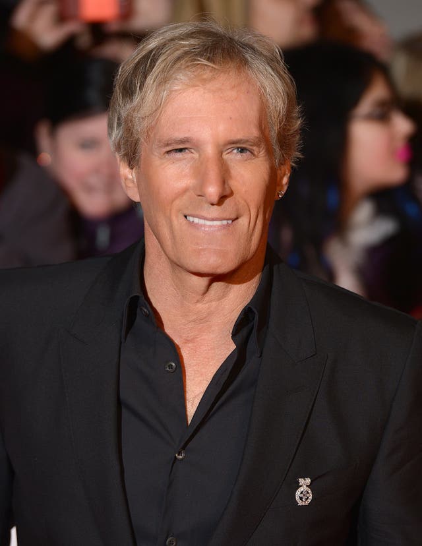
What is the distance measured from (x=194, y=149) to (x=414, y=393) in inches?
26.9

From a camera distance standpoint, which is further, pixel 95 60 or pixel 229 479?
pixel 95 60

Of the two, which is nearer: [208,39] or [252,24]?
[208,39]

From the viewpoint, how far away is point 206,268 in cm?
316

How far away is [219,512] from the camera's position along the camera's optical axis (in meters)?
3.14

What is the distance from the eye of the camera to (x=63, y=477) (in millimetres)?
3217

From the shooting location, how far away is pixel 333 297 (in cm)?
357

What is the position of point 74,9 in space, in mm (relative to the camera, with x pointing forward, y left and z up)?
(6727, 542, 1049)

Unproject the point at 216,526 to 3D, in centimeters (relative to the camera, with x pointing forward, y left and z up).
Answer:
(310, -1, -47)

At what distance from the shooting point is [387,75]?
284 inches

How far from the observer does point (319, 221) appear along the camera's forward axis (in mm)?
7275

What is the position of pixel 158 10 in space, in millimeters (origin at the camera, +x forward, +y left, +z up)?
(6795, 211, 1057)

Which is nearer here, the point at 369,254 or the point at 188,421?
the point at 188,421

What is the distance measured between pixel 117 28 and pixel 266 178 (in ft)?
11.9

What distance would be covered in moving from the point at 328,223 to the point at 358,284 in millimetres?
326

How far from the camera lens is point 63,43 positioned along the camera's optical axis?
6.75 m

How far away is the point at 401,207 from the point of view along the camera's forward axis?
24.6ft

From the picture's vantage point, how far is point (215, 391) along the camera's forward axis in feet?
10.4

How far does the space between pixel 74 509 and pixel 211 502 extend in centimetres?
27

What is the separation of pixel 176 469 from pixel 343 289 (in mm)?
694

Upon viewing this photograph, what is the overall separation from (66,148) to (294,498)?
3.85m
